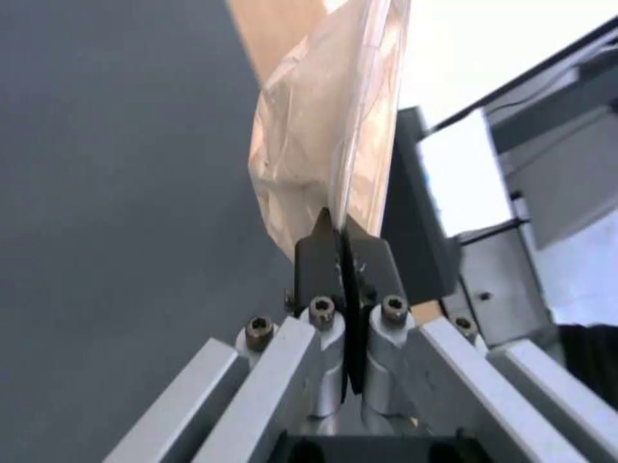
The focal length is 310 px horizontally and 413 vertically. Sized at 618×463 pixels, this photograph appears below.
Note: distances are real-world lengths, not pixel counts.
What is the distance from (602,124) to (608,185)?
0.683 feet

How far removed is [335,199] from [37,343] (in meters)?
0.16

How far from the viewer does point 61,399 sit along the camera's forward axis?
16.0cm

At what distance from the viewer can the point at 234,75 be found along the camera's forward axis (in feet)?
1.03

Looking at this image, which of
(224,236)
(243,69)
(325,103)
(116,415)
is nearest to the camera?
(325,103)

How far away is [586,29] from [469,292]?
2.60 metres

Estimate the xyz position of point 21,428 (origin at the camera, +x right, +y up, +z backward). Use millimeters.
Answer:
(-136, -70, -148)

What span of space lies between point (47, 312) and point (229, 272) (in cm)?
11.8

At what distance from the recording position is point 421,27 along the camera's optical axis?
0.50 m

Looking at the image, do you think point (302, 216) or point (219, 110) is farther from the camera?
point (219, 110)

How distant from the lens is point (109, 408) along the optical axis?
17.4cm

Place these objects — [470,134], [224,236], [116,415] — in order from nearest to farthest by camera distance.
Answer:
[116,415] < [224,236] < [470,134]

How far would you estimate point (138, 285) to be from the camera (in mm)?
201

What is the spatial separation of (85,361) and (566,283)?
9.331ft

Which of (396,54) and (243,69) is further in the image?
(243,69)

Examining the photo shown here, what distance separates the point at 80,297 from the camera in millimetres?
176

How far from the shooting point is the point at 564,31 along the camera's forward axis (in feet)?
1.38

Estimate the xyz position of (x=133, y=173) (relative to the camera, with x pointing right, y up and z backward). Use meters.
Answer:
(-0.120, 0.031, -0.214)

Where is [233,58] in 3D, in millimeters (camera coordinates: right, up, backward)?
(-76, 132, -316)

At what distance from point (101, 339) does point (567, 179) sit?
5.883 feet

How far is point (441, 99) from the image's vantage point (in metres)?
0.52

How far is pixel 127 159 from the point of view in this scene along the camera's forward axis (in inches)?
8.40

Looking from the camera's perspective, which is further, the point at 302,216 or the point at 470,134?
the point at 470,134
